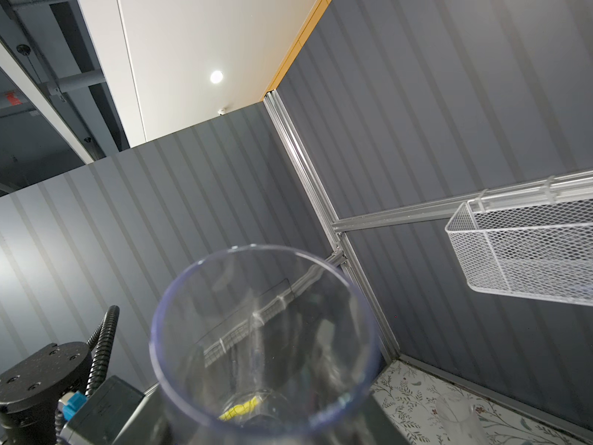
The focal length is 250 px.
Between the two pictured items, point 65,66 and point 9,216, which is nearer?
point 9,216

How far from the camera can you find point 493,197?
1.566 ft

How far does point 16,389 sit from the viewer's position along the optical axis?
0.493ft

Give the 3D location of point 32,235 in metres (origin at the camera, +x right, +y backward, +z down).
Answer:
(-0.615, -0.500, 0.030)

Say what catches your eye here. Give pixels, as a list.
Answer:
- bowl (266, 327)

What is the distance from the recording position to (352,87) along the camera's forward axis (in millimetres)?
613

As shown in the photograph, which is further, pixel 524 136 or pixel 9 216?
pixel 9 216

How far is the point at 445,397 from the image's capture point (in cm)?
71.6

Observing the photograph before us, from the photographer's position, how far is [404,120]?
0.557 metres

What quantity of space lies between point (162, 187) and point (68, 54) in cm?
243.0

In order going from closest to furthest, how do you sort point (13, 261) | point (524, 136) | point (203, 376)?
point (203, 376) → point (524, 136) → point (13, 261)

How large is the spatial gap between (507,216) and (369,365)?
52.3 centimetres

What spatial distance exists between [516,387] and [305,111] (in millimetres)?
830

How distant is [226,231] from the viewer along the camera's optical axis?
721mm

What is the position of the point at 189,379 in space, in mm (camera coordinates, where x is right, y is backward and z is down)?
(-32, -71, 44)

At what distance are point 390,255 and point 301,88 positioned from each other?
1.732 ft

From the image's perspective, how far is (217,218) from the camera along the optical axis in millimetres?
713

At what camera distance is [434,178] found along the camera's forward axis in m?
0.567
